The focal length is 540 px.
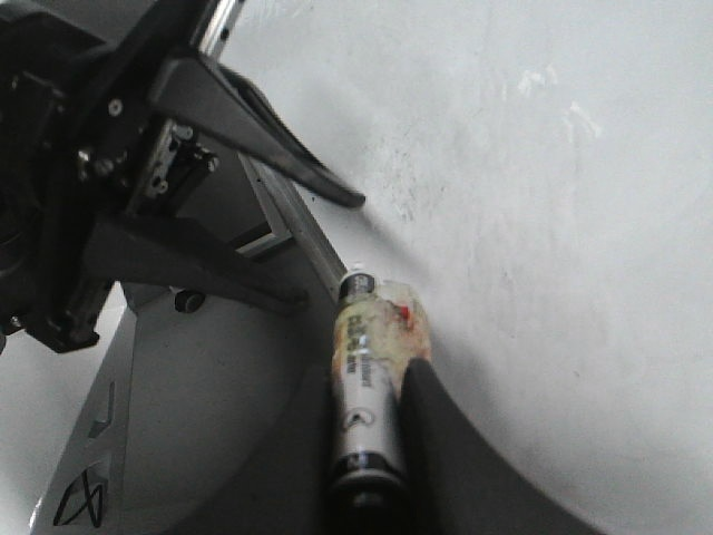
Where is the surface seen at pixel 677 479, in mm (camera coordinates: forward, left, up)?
(183, -106, -75)

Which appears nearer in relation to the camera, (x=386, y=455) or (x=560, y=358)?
(x=386, y=455)

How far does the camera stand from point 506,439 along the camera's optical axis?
0.233 m

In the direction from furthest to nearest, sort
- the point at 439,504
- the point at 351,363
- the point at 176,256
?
the point at 176,256 → the point at 351,363 → the point at 439,504

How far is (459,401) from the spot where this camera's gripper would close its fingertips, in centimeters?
14.6

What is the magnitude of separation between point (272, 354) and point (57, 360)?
86.7 centimetres

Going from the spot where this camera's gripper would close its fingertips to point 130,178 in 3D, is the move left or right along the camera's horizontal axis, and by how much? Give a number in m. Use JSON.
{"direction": "left", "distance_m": 0.085}

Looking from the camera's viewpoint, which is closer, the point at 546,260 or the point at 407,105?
the point at 546,260

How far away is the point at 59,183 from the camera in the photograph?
188mm

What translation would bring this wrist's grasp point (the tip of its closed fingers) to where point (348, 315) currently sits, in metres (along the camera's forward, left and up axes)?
(0.011, 0.004, 0.018)

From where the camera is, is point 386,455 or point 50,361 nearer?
point 386,455

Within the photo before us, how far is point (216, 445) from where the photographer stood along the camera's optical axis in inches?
47.37

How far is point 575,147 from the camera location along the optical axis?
0.214 meters

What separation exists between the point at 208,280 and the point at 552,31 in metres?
0.169

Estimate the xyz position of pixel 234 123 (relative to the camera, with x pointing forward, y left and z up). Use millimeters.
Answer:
(192, 44, 47)

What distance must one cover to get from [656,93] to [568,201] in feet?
0.156

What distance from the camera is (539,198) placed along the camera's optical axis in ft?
0.738

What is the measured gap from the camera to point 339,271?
320mm

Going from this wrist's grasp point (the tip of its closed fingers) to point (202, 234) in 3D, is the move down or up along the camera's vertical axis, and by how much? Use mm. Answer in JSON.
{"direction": "up", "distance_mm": 40}

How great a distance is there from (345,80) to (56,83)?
0.177 m

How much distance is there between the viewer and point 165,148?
203mm

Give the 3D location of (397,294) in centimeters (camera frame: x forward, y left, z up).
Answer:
(14.2, -0.9, -1.0)

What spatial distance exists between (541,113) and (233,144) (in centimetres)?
12.5

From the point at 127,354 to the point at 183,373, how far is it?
89.8 cm

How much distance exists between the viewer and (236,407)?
124.5cm

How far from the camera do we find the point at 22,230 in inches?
8.36

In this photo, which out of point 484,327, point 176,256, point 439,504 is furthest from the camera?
point 484,327
